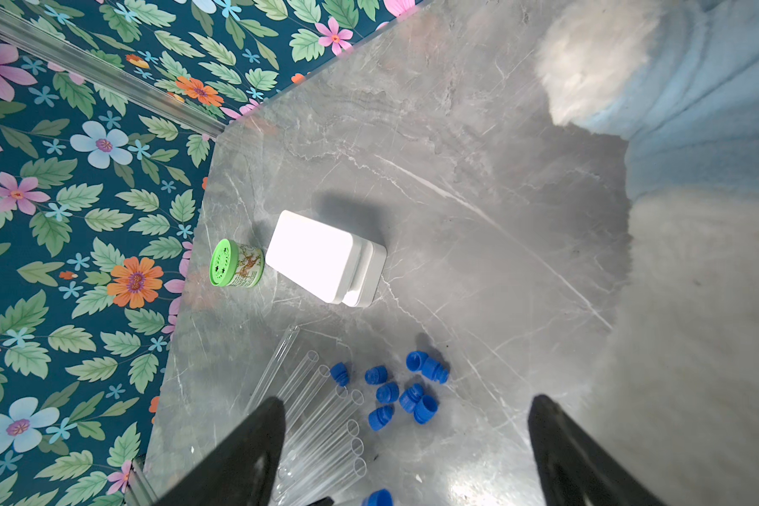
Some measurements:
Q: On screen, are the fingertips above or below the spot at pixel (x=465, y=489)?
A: above
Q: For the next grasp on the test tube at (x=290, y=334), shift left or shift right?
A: left
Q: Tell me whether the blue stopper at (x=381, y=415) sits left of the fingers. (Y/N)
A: Y
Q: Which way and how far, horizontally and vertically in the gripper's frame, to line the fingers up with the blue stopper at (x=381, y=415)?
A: 1.7 cm left, then 15.6 cm down
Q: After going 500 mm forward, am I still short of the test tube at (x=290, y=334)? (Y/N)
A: N
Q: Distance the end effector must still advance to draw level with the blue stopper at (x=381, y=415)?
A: approx. 10.8 cm
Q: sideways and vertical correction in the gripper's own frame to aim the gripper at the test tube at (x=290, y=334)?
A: 14.6 cm left, then 17.7 cm down
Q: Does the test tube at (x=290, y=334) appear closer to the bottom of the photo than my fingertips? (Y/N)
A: N
